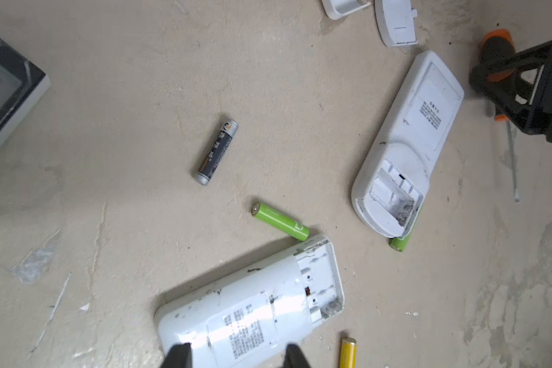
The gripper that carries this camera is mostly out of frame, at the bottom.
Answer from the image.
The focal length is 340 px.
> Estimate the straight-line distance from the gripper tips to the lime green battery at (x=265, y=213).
approx. 12.9 centimetres
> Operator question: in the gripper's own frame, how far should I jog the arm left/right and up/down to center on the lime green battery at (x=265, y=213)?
2.2 centimetres to the right and 3.4 centimetres down
